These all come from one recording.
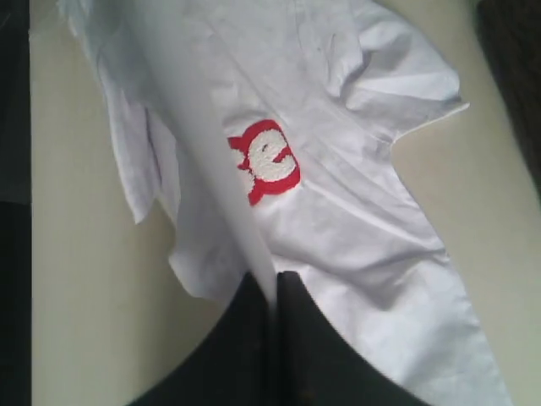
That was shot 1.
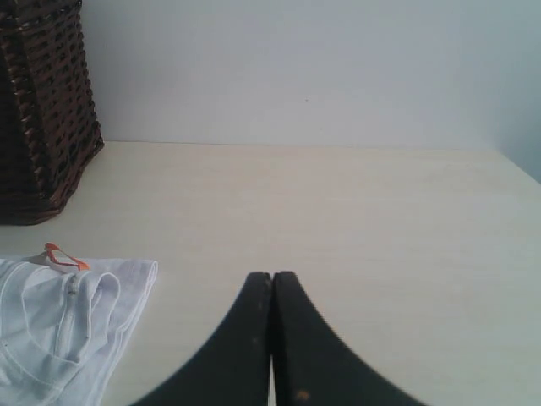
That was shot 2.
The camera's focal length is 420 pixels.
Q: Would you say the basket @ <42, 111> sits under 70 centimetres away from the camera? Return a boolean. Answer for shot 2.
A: True
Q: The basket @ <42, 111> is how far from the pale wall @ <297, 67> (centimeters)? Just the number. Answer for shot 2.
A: 33.7
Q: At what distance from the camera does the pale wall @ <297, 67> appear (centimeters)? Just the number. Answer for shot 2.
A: 60.2
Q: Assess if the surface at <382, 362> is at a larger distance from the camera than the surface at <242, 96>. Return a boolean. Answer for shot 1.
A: False
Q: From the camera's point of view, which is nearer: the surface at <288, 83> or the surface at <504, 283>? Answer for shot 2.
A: surface at <504, 283>
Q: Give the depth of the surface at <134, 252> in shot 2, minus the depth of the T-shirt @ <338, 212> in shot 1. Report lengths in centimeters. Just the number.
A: 5.9
